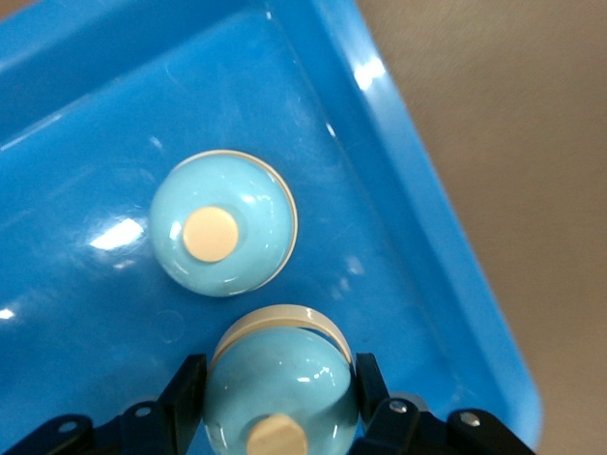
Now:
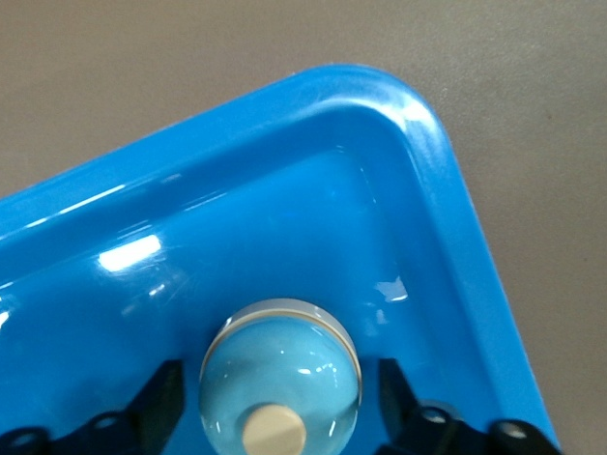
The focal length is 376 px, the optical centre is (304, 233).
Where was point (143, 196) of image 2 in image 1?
[76, 47]
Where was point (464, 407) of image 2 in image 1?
[393, 235]
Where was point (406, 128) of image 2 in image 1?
out of view
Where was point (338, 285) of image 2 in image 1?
[269, 135]
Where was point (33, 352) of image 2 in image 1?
[0, 227]
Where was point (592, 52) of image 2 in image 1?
out of view
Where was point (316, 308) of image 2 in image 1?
[251, 156]
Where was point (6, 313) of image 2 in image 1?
out of view
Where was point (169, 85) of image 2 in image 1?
out of view
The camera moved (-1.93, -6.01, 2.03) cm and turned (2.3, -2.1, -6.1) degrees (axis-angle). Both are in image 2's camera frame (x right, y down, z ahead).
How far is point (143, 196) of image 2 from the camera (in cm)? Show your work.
Match in image 1: (76, 47)
Lens distortion: small
Without the rotation = (76, 47) rotated by (-2.3, 2.1, 6.1) degrees = (118, 48)
Shift in y = 48 - 196 = -148 px
Pixels from centre = 48 - 233 = -185 px
Depth = (focal length * move down - pixels from centre * move ahead) / shift = (376 * (-6.01) - (-185) * 2.03) / (-148) = (-2259.76 - (-375.55)) / (-148) = -1884.21 / (-148) = 12.7 cm
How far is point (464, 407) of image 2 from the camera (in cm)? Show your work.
Match in image 1: (393, 235)
Lens distortion: small
Without the rotation = (393, 235) rotated by (-2.3, 2.1, 6.1) degrees = (406, 260)
Shift in y = 260 - 407 = -147 px
Pixels from centre = 260 - 233 = 27 px
Depth = (focal length * move down - pixels from centre * move ahead) / shift = (376 * (-6.01) - 27 * 2.03) / (-147) = (-2259.76 - 54.81) / (-147) = -2314.57 / (-147) = 15.7 cm
